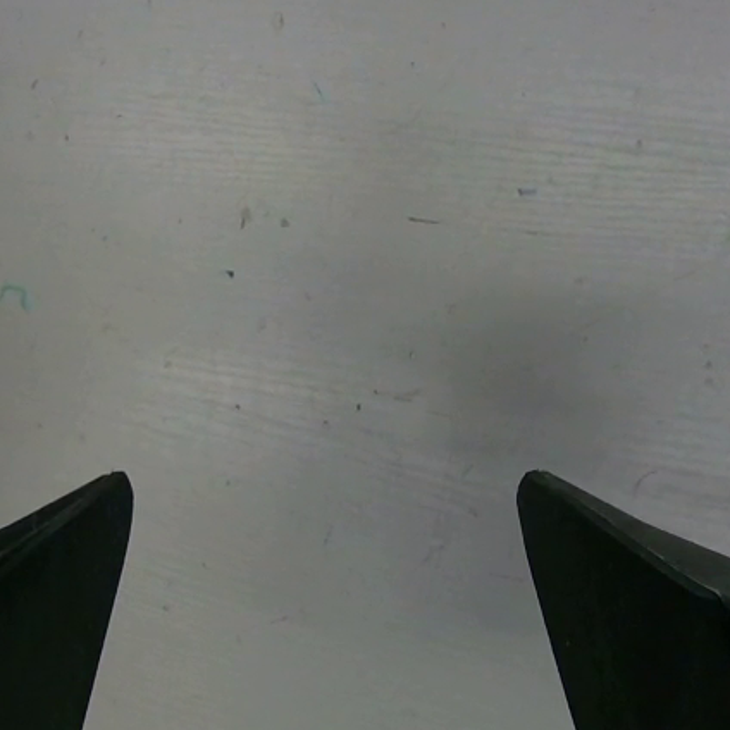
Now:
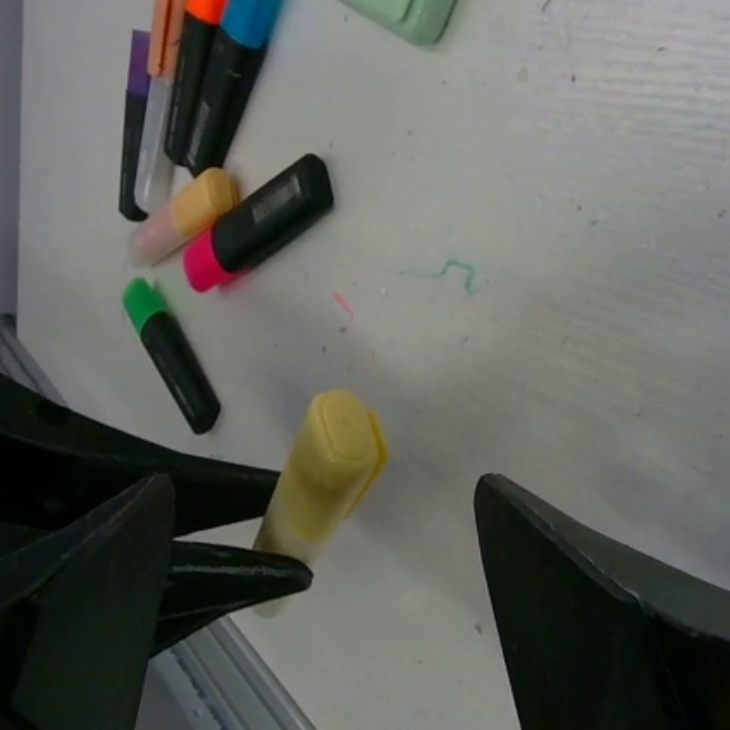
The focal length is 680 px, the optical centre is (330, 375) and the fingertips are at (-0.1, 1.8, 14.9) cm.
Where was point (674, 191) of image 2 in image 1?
[149, 210]
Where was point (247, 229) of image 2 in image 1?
out of view
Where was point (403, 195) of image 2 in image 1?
out of view
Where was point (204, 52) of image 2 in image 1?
out of view
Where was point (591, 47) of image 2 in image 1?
[73, 115]
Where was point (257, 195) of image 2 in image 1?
out of view
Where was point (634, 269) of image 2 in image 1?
[138, 267]
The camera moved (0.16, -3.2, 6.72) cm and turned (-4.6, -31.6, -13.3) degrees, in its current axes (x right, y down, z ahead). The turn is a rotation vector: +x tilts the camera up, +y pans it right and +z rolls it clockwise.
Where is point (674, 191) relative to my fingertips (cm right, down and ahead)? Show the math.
Match in image 1: (149, 210)
Lens distortion: small
Without the rotation = (149, 210) rotated by (4.6, 31.6, 13.3) degrees = (584, 152)
Parallax in x = 584 - 674 = -90 px
Pixels from centre = 584 - 330 = 254 px
Depth = (focal length × move right - pixels from centre × move ahead) / parallax = (680 × 0.16 - 254 × 6.72) / (-90) = (108.8 - 1706.88) / (-90) = -1598.08 / (-90) = 17.8 cm
Right of the camera = (x - centre x) × depth / focal length = (674 - 330) × 17.8 / 680 = 9.0 cm
Down from the camera = (y - centre y) × depth / focal length = (191 - 375) × 17.8 / 680 = -4.8 cm
Offset = (right, down, depth) - fingertips = (9.0, -4.8, 17.8) - (-0.1, 1.8, 14.9) = (9.1, -6.6, 2.9) cm
Between the fingers? no
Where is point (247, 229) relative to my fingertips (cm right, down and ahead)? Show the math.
Match in image 1: out of view, so can't triangulate
Depth by eye ≈ 29.7 cm
Right of the camera = (x - centre x) × depth / focal length = (247 - 330) × 29.7 / 680 = -3.6 cm
Down from the camera = (y - centre y) × depth / focal length = (229 - 375) × 29.7 / 680 = -6.4 cm
Offset = (right, down, depth) - fingertips = (-3.6, -6.4, 29.7) - (-0.1, 1.8, 14.9) = (-3.5, -8.2, 14.8) cm
Between the fingers? no
